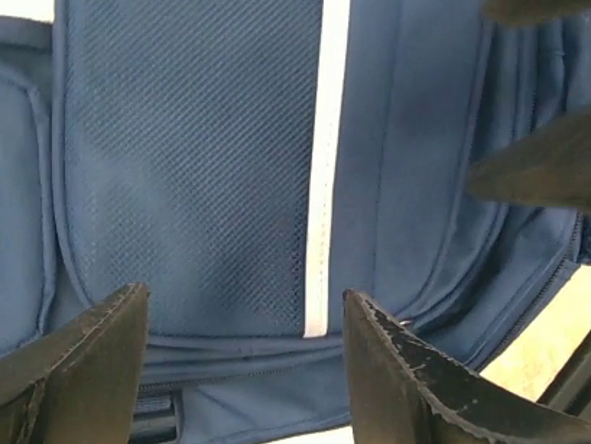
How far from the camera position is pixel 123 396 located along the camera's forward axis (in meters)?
0.123

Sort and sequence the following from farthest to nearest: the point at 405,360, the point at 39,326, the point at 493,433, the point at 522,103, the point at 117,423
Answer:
the point at 522,103, the point at 39,326, the point at 117,423, the point at 405,360, the point at 493,433

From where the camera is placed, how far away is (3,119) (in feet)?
0.660

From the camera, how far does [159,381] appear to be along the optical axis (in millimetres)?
233

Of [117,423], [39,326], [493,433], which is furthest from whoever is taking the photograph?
[39,326]

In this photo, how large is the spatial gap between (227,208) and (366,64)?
77mm

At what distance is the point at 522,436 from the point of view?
64mm

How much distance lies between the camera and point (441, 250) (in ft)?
0.779

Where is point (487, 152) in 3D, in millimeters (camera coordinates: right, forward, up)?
(80, 237, 29)

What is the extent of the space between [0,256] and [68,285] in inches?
1.04

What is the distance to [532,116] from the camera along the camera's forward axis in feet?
0.790

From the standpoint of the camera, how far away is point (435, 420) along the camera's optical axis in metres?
0.073

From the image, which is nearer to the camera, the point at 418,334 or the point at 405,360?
the point at 405,360

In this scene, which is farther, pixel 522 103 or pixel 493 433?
pixel 522 103

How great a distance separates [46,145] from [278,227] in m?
0.093

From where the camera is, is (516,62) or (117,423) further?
(516,62)

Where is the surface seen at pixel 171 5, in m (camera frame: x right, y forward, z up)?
(-0.046, 0.203, 0.080)

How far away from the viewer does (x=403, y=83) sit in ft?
0.725

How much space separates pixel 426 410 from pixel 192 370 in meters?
0.172

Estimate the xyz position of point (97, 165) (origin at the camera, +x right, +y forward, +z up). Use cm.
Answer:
(-7.4, 20.6, 2.1)

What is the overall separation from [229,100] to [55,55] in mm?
65

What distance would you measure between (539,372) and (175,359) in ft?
0.631

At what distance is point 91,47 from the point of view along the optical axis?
0.663 ft
